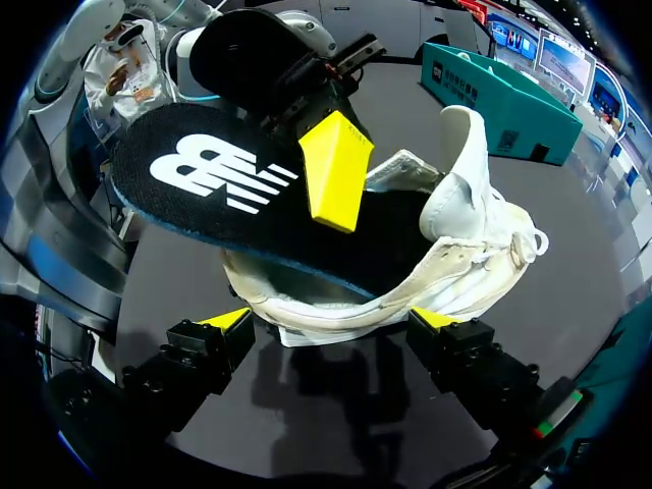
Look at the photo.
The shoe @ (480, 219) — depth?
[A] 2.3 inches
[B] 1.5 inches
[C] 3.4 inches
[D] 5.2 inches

[C] 3.4 inches

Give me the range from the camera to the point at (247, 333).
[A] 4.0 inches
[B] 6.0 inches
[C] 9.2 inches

[A] 4.0 inches

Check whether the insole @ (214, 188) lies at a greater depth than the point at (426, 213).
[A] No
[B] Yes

[A] No

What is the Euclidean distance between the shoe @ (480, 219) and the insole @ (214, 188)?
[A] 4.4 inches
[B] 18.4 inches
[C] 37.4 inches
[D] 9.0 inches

[A] 4.4 inches

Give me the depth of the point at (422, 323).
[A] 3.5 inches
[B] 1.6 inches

[A] 3.5 inches

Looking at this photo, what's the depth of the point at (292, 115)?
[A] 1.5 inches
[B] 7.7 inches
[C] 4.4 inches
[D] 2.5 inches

[C] 4.4 inches

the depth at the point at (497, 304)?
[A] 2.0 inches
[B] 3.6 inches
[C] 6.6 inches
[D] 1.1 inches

[C] 6.6 inches

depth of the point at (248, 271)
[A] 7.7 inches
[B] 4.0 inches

[B] 4.0 inches

